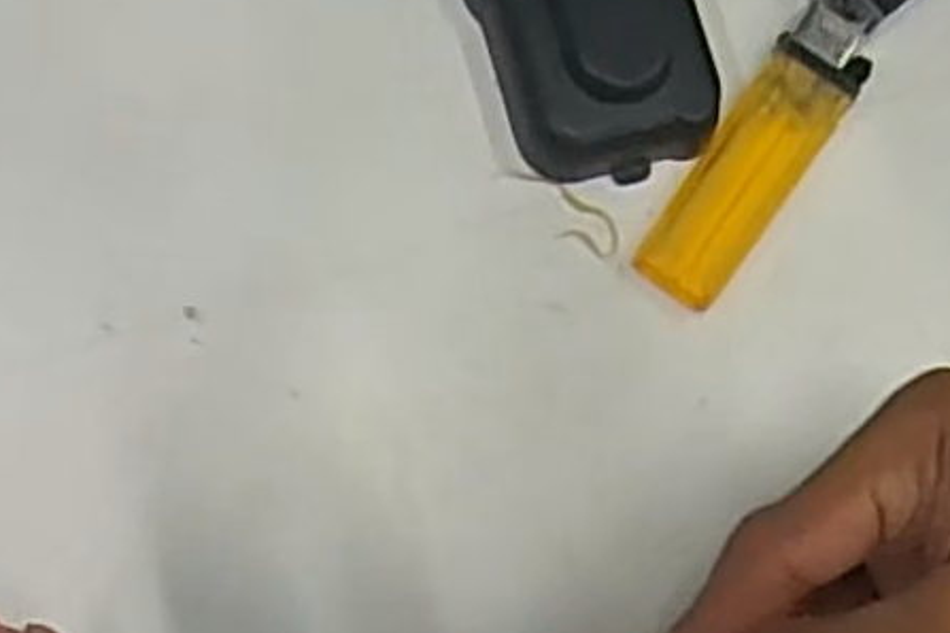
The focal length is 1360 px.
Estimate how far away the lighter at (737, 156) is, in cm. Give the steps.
Opposite edges: (848, 19), (664, 295)
Actual size: about 8.3 cm
Size in pixels = sqrt((848 - 664)^2 + (295 - 19)^2) = 332 px
Distance from the camera = focal length * actual size / size in pixels = 1360 * 8.3 / 332 = 34.0 cm
